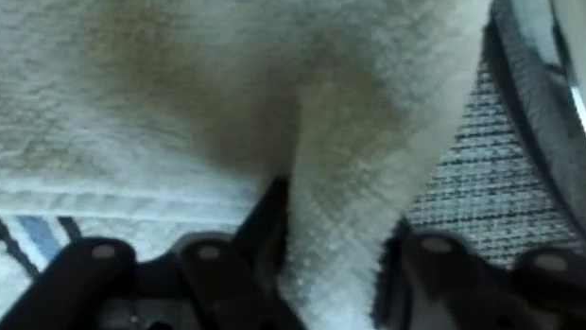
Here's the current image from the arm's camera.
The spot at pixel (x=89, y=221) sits one hundred sixty-five millimetres from the camera.
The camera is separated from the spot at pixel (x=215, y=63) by one hundred fifty-five millimetres.
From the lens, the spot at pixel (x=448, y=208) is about two hundred millimetres away.
